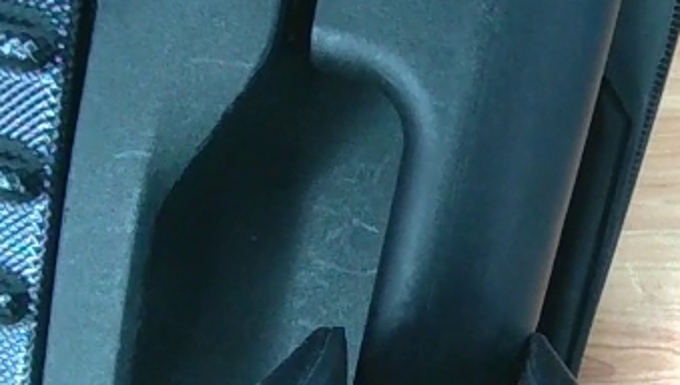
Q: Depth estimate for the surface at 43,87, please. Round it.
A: Roughly 14 centimetres.
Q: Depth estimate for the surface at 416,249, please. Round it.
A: Roughly 12 centimetres.
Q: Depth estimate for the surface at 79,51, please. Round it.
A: Roughly 13 centimetres.
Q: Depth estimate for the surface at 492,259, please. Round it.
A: Roughly 12 centimetres.
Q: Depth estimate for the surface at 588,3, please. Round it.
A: Roughly 12 centimetres.
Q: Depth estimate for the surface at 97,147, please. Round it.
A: Roughly 13 centimetres.
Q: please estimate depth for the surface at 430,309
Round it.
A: Roughly 12 centimetres.
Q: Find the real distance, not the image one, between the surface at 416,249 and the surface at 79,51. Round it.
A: Roughly 6 centimetres.
